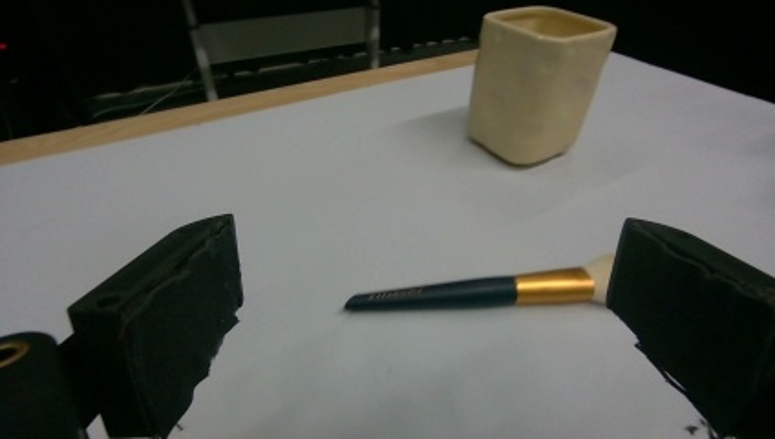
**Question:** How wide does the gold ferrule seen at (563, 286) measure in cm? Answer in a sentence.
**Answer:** The gold ferrule seen at (563, 286) is roughly 1.8 centimetres across.

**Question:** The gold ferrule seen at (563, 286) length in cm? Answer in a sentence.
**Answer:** Judging from the image, the gold ferrule seen at (563, 286) is about 4.5 centimetres long.

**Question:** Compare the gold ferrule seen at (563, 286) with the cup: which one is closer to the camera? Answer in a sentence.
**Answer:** Looking at the gold ferrule seen at (563, 286) and the cup, the camera sits closer to the gold ferrule.

